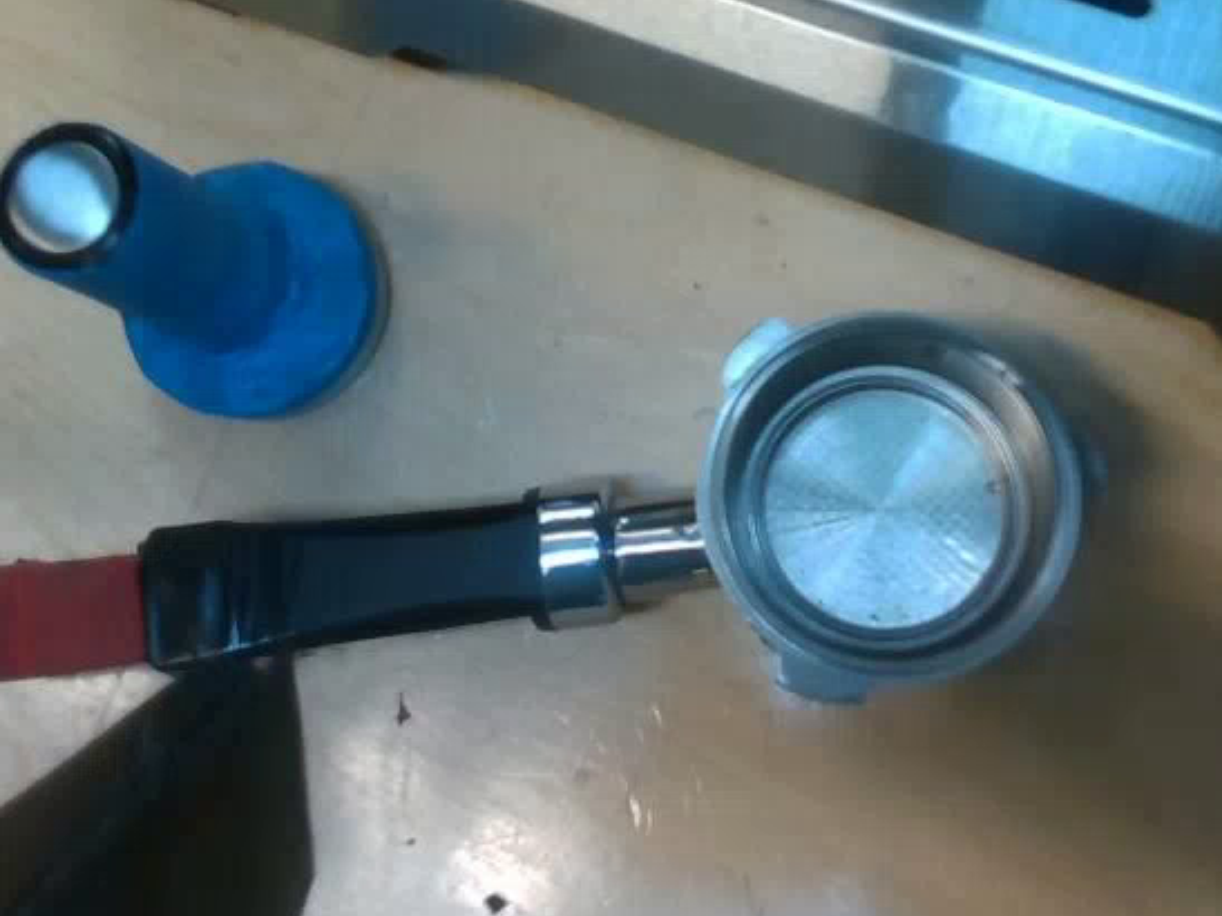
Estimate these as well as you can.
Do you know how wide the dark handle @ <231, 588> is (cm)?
2.1 centimeters.
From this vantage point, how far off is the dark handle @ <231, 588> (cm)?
24.0 centimeters.
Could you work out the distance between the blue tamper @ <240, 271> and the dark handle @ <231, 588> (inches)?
2.2 inches.
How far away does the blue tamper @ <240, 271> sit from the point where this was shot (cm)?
24.1 centimeters.
